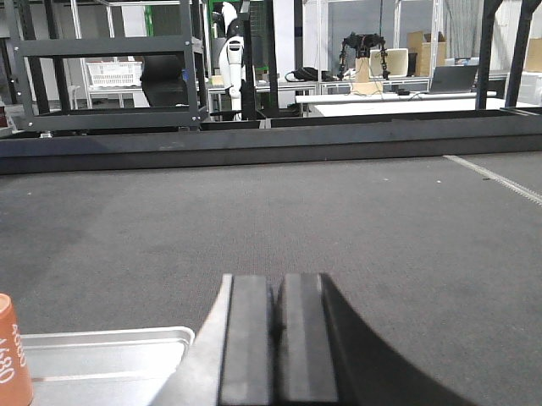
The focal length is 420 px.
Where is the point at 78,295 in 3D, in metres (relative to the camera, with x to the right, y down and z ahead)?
(-0.210, 0.116, 0.458)

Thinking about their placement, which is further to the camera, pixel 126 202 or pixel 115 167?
pixel 115 167

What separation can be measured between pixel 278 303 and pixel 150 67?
2369mm

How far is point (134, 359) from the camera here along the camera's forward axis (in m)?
0.348

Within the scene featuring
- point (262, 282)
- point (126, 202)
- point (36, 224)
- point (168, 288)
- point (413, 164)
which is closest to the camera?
point (262, 282)

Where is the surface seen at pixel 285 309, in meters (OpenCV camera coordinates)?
(0.003, 0.027, 0.092)

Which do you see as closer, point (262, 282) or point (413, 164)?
point (262, 282)

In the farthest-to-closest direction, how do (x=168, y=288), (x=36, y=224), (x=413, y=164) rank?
(x=413, y=164) → (x=36, y=224) → (x=168, y=288)

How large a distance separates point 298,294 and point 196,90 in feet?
5.108

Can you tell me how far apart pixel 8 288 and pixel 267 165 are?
591 mm

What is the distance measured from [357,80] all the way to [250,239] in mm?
2568

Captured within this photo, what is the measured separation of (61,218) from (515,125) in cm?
95.7

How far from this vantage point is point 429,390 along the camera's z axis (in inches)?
2.78

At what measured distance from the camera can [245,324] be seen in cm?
8.8

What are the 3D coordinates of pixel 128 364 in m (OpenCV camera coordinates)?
(-0.117, 0.143, 0.343)

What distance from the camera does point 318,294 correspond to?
9.8 cm

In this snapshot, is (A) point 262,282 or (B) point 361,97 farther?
(B) point 361,97

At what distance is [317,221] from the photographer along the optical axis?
63.1 cm

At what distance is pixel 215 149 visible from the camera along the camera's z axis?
97.1 cm

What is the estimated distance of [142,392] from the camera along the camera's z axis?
31.2 cm

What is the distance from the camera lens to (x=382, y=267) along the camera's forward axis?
486 millimetres

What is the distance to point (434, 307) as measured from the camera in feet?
1.326

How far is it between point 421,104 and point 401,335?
2.133 meters
